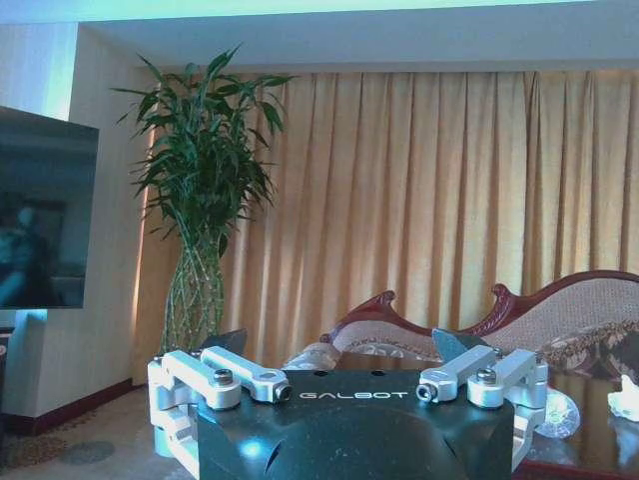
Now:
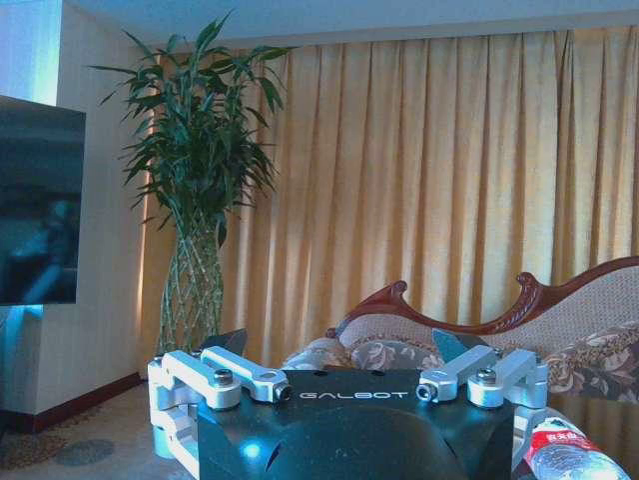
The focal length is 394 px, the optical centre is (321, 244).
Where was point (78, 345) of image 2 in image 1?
[77, 350]
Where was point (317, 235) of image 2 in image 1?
[309, 248]
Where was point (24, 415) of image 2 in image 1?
[24, 418]
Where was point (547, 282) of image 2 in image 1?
[518, 293]
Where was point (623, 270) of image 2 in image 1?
[583, 282]
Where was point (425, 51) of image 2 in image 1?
[411, 84]
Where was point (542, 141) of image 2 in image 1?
[513, 167]
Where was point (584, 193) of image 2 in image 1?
[550, 214]
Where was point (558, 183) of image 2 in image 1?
[527, 205]
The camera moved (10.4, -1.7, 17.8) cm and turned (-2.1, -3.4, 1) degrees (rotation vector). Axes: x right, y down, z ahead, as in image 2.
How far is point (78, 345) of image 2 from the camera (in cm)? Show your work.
Same point in image 1: (77, 350)
Lens distortion: small
With the camera's turn undone = (77, 350) rotated by (2.1, 3.4, -1) degrees = (112, 335)
Disparity in x = 112 − 78 = 34 px
Pixels from centre = 112 − 321 = -209 px
Depth = (focal length × move right − pixels from centre × move ahead) ÷ disparity = (394 × 10.4 − (-209) × 17.8) ÷ 34 = (4097.6 − (-3720.2)) ÷ 34 = 7817.8 ÷ 34 = 229.9 cm
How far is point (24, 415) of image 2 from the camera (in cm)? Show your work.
Same point in image 1: (24, 418)
Lens distortion: small
With the camera's turn undone = (24, 418) rotated by (2.1, 3.4, -1) degrees = (66, 399)
Disparity in x = 66 − 24 = 42 px
Pixels from centre = 66 − 321 = -255 px
Depth = (focal length × move right − pixels from centre × move ahead) ÷ disparity = (394 × 10.4 − (-255) × 17.8) ÷ 42 = (4097.6 − (-4539)) ÷ 42 = 8636.6 ÷ 42 = 205.6 cm
